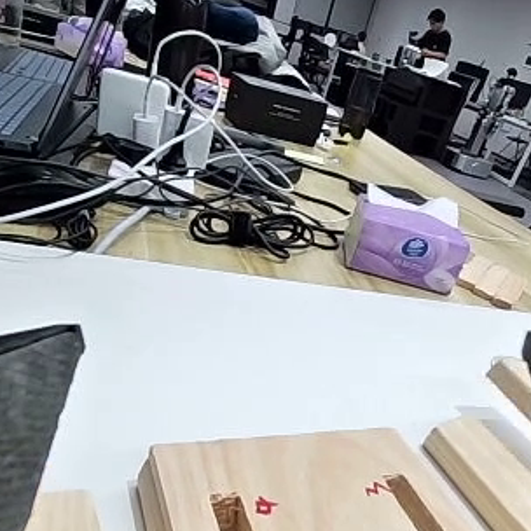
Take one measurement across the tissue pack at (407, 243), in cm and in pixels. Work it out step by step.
Real size ≈ 8.7 cm
Edges: (397, 279), (417, 208)
Apparent size = √((417 − 397)² + (279 − 208)²) = 74 px
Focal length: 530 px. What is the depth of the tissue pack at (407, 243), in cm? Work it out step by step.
Depth = focal length × real size ÷ apparent size = 530 × 8.7 ÷ 74 = 62.3 cm
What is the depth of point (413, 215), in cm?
59.8
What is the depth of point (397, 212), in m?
0.597
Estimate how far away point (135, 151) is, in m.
0.617
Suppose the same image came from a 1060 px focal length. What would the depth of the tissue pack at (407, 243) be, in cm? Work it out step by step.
Depth = focal length × real size ÷ apparent size = 1060 × 8.7 ÷ 74 = 124.6 cm
